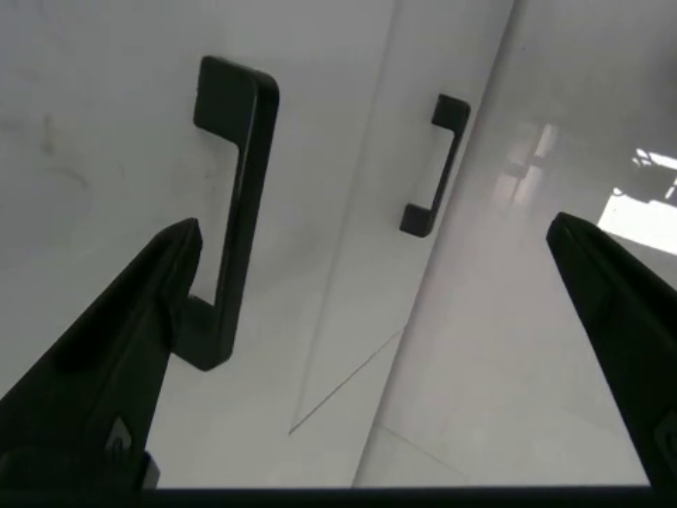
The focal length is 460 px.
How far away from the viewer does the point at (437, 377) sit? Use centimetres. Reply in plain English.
The point at (437, 377) sits 58.0 cm from the camera.
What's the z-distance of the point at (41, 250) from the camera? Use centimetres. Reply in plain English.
From where the picture was taken, the point at (41, 250) is about 11.9 cm away.
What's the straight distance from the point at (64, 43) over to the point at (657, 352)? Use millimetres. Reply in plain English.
From the point at (64, 43) to the point at (657, 352) it is 140 mm.
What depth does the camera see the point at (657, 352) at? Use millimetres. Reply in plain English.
The point at (657, 352) has a depth from the camera of 85 mm.
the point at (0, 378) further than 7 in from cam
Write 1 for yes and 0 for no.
0
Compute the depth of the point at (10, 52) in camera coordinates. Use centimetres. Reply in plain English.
The depth of the point at (10, 52) is 9.8 cm.
